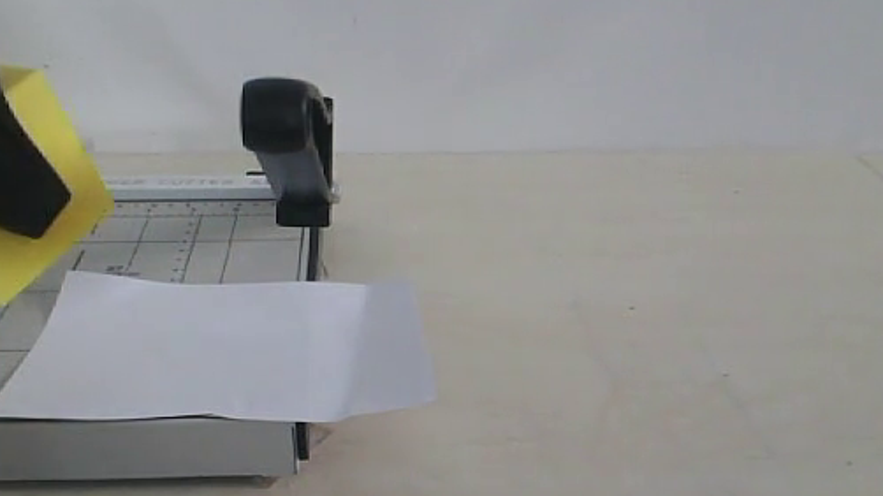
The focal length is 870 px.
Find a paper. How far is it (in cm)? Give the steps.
Location: (127, 347)
Endpoints: (36, 345), (427, 348)
Size in the image = sqrt((427 - 36)^2 + (348 - 345)^2) = 391 px
Physical size ≈ 18.0 cm
Depth = focal length * physical size / size in the image = 870 * 18.0 / 391 = 40.1 cm
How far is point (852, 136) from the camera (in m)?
0.668
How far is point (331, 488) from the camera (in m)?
0.381
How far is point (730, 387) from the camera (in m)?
0.438
